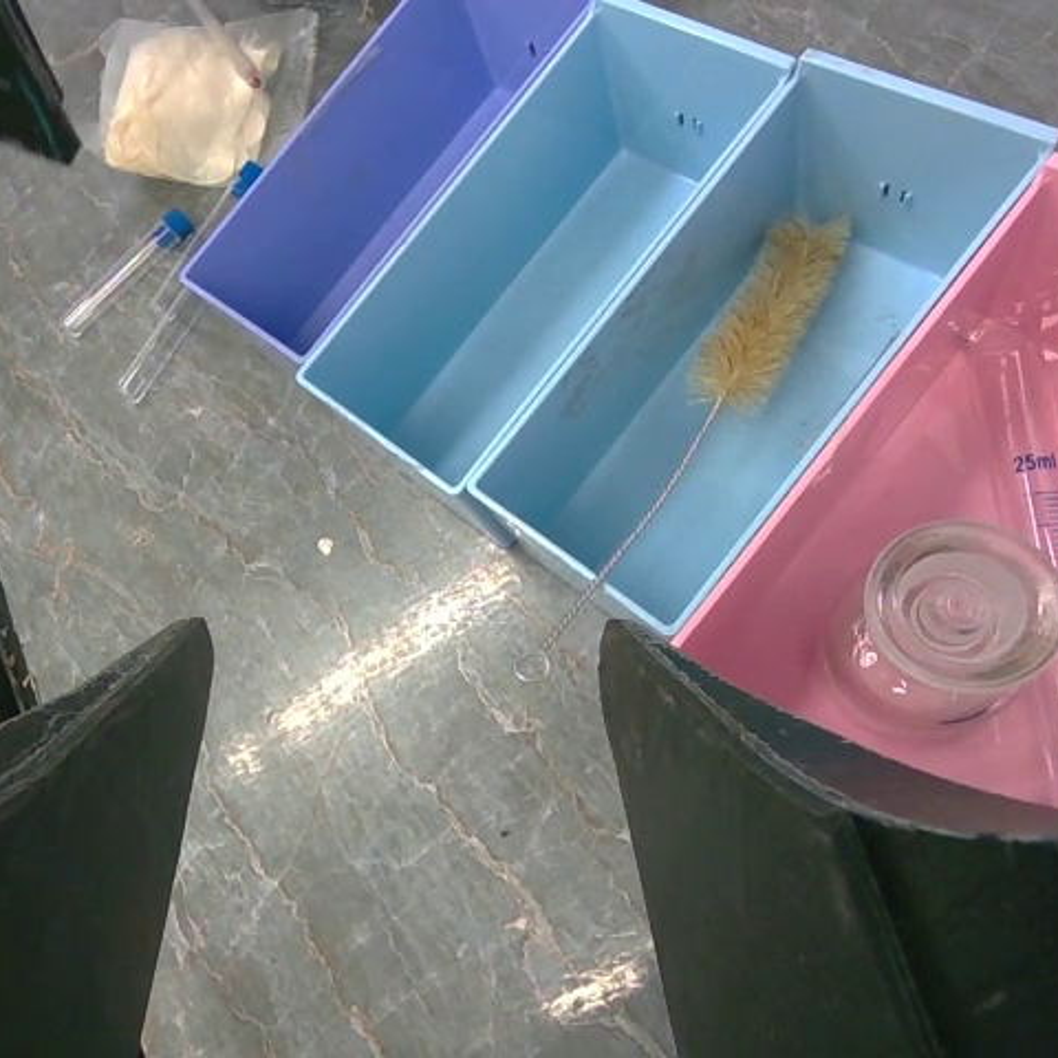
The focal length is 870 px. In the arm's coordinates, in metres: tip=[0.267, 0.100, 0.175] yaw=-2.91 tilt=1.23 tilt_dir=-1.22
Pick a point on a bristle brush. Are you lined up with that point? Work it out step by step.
Bristle brush: at (772, 331)
Spot straight below the gripper: (562, 745)
Offset right in the picture ≈ 0.081 m
Offset up in the picture ≈ 0.118 m
Picture right, in the arm's axes = (cos(yaw), sin(yaw)) = (cos(-2.91), sin(-2.91)) = (-0.973, -0.230)
Picture up, in the arm's axes = (-sin(yaw), cos(yaw)) = (0.230, -0.973)
Move = offset right × picture right + offset up × picture up = 0.081 × (-0.973, -0.230) + 0.118 × (0.230, -0.973) = (-0.052, -0.133) m
Goal = tip + move = (0.267, 0.100) + (-0.052, -0.133) = (0.215, -0.033) m
Length of the move = √((-0.052)² + (-0.133)²) = 0.143 m
Lined up (within 0.02 m)? 0.143 ≥ 0.02, so no
